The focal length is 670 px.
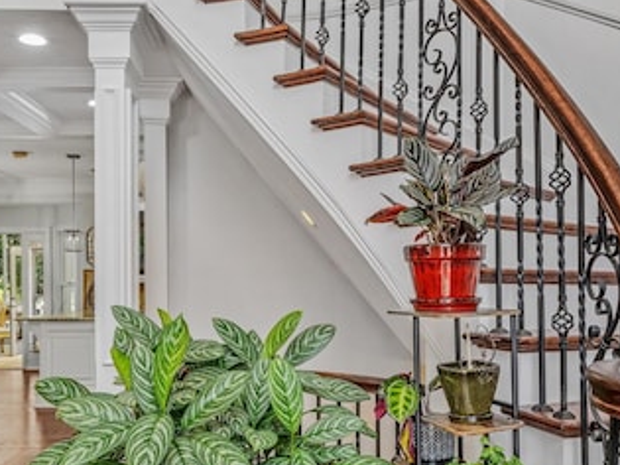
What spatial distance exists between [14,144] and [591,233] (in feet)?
18.8

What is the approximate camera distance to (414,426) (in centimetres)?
188

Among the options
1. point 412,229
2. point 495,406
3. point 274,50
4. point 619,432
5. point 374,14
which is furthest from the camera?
point 374,14

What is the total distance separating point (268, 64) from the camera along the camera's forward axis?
8.84 ft

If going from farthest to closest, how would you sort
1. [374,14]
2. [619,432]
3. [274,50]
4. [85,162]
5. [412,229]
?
[85,162] → [374,14] → [274,50] → [412,229] → [619,432]

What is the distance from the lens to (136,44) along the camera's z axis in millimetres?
3274

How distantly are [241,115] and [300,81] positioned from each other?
0.96ft

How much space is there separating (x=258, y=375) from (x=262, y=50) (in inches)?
52.5

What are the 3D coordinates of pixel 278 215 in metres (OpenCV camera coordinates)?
(-0.19, -0.09, 4.14)

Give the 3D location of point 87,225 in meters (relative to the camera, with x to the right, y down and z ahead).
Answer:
(-3.32, -0.08, 10.17)

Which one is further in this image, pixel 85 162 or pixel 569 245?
pixel 85 162

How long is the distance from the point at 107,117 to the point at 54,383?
1.22 m

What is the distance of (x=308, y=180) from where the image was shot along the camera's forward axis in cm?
253

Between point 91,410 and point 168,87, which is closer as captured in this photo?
point 91,410

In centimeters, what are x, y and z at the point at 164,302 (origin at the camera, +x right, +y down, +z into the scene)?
(-90, 44, 418)

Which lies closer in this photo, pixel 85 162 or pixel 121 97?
pixel 121 97

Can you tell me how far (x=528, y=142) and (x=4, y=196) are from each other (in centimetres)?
848

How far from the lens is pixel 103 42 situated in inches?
114

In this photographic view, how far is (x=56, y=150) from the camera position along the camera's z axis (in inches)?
274

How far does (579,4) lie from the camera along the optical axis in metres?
2.97

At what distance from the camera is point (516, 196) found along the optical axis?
1934mm

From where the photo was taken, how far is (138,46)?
334 centimetres

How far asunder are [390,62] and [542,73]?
2.03m
